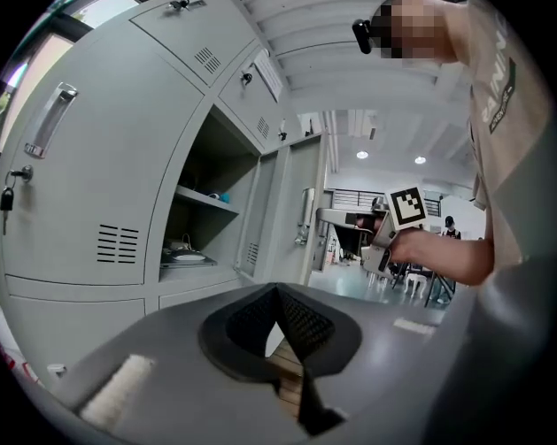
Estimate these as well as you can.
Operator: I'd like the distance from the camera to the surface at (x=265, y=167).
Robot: Estimated at 445 millimeters.
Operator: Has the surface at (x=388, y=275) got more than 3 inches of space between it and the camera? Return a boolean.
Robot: True
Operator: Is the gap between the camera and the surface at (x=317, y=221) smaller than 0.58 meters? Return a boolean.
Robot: True
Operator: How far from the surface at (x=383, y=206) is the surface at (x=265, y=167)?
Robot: About 378 millimeters, straight-line.
